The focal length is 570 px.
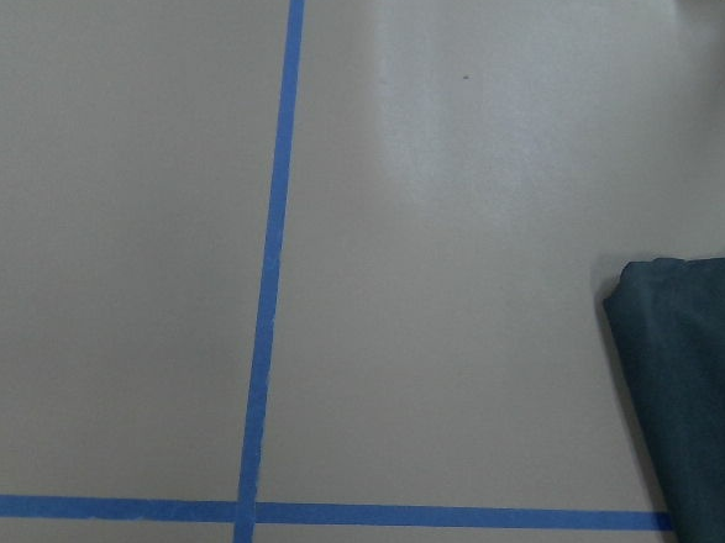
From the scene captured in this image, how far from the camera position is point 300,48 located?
38.5cm

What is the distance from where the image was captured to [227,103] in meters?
0.36

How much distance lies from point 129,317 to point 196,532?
0.12m

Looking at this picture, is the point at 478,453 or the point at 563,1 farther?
the point at 563,1

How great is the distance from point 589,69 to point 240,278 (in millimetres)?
297

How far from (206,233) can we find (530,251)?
199 millimetres

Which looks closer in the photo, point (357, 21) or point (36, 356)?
point (36, 356)

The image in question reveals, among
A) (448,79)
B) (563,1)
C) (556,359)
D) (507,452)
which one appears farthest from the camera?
(563,1)

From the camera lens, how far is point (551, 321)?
35.0cm

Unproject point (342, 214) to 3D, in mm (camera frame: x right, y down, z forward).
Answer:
(-12, -35, 351)

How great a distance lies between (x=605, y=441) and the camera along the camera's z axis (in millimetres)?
331

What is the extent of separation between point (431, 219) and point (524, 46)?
0.16 meters

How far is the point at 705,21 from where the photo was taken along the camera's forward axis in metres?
0.46

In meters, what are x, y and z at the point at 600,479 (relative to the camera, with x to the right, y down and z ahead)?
(0.136, 0.119, 0.323)

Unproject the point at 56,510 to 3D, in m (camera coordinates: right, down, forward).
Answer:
(-0.147, 0.114, 0.275)

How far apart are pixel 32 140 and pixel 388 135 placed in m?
0.21

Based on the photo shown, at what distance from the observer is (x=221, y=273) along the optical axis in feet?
1.07

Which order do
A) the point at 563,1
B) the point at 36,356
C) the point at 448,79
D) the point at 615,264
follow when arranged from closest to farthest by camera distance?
the point at 36,356 → the point at 615,264 → the point at 448,79 → the point at 563,1

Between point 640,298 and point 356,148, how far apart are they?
20.0cm

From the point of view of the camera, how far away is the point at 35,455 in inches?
11.06

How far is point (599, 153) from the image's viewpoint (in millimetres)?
398

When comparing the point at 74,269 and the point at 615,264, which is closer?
the point at 74,269

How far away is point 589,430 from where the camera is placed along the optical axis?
331 millimetres
